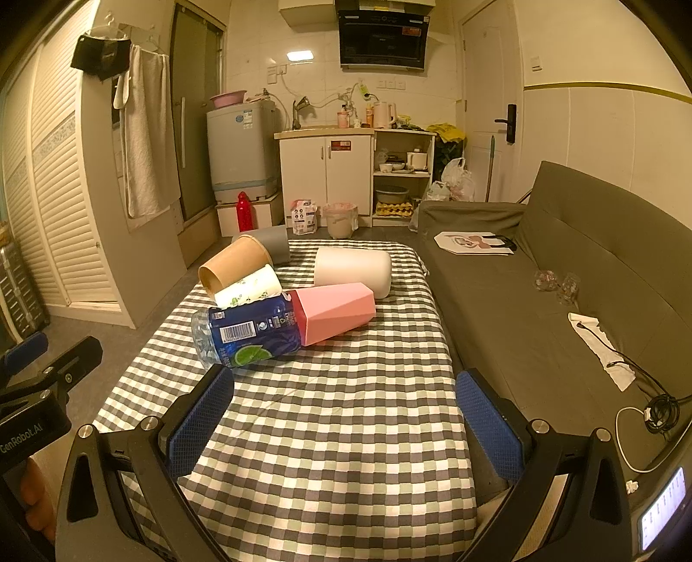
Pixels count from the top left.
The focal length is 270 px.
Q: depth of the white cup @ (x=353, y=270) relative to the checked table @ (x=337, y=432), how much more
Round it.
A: 14 centimeters
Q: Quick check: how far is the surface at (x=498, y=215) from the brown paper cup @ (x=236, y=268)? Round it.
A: 119 centimeters
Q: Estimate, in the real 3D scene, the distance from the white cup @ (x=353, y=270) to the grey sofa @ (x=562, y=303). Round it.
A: 79 centimeters
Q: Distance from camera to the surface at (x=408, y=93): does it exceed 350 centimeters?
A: no
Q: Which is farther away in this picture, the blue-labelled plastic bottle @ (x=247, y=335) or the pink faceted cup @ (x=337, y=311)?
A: the pink faceted cup
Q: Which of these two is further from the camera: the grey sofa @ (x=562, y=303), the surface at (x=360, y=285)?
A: the grey sofa @ (x=562, y=303)
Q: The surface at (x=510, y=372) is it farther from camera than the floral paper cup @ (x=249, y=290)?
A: yes
